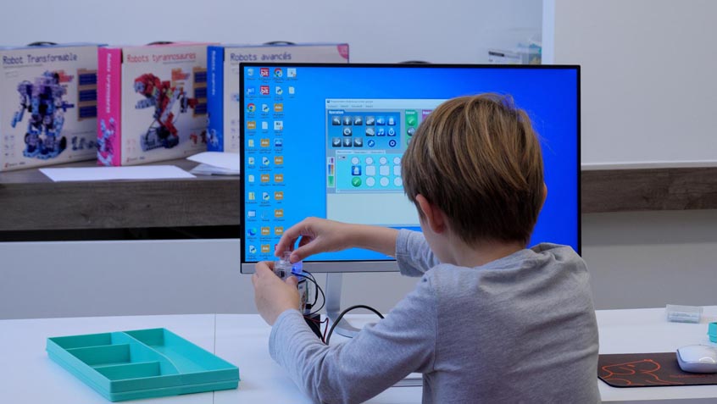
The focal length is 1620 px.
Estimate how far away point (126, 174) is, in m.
3.409
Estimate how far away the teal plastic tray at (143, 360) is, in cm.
231.5
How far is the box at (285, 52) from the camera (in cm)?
358.1
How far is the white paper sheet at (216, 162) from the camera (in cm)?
352.0
